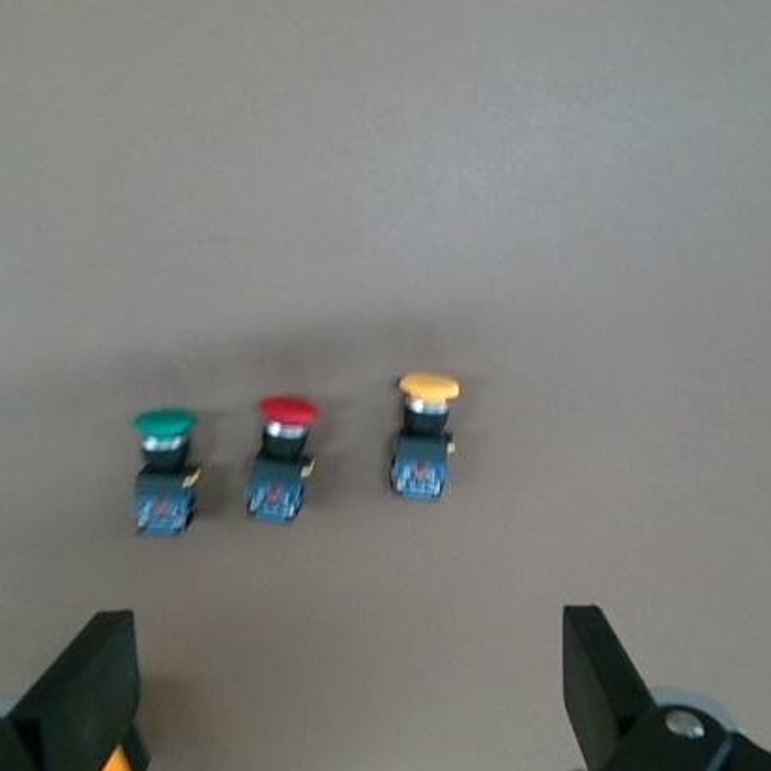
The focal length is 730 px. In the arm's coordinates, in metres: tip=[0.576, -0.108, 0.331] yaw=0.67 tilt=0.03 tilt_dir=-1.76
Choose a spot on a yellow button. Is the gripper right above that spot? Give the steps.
Yellow button: pixel (427, 386)
Spot straight below the gripper: (386, 379)
Offset right in the picture ≈ 0.028 m
Offset up in the picture ≈ -0.002 m
Picture right, in the arm's axes = (cos(yaw), sin(yaw)) = (cos(0.67), sin(0.67)) = (0.784, 0.621)
Picture up, in the arm's axes = (-sin(yaw), cos(yaw)) = (-0.621, 0.784)
Move = offset right × picture right + offset up × picture up = 0.028 × (0.784, 0.621) + (-0.002) × (-0.621, 0.784) = (0.023, 0.016) m
Target = tip + move = (0.576, -0.108) + (0.023, 0.016) = (0.599, -0.092) m
Distance to move = √(0.023² + 0.016²) = 0.028 m
Lined up (within 0.02 m)? 0.028 ≥ 0.02, so no
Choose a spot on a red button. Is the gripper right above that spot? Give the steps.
Red button: pixel (290, 410)
Spot straight below the gripper: (386, 379)
Offset right in the picture ≈ -0.061 m
Offset up in the picture ≈ -0.016 m
Picture right, in the arm's axes = (cos(yaw), sin(yaw)) = (cos(0.67), sin(0.67)) = (0.784, 0.621)
Picture up, in the arm's axes = (-sin(yaw), cos(yaw)) = (-0.621, 0.784)
Move = offset right × picture right + offset up × picture up = -0.061 × (0.784, 0.621) + (-0.016) × (-0.621, 0.784) = (-0.038, -0.050) m
Target = tip + move = (0.576, -0.108) + (-0.038, -0.050) = (0.538, -0.158) m
Distance to move = √((-0.038)² + (-0.050)²) = 0.063 m
Lined up (within 0.02 m)? 0.063 ≥ 0.02, so no
